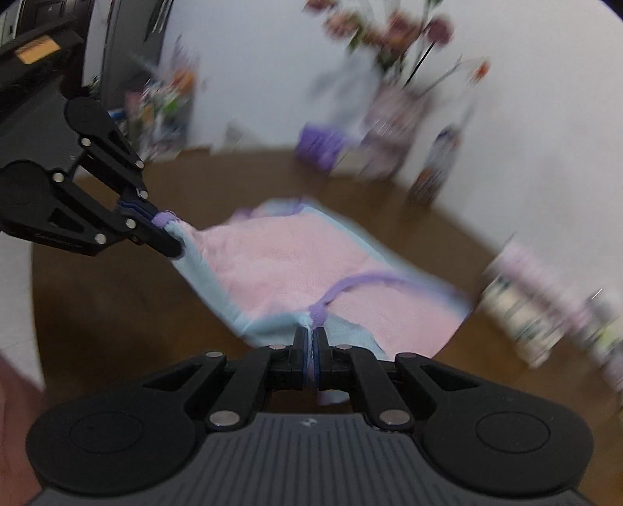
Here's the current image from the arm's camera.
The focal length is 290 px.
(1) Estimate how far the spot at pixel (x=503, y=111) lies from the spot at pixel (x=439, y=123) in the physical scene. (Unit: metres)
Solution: 0.173 meters
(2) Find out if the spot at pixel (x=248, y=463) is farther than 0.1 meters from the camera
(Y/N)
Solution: N
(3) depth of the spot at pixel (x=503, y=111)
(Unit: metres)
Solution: 0.493 meters
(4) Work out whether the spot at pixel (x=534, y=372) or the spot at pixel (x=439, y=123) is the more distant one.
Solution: the spot at pixel (x=439, y=123)
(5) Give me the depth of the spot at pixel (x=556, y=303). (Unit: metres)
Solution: 0.296 meters
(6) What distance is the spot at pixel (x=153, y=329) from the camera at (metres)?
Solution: 0.228 meters
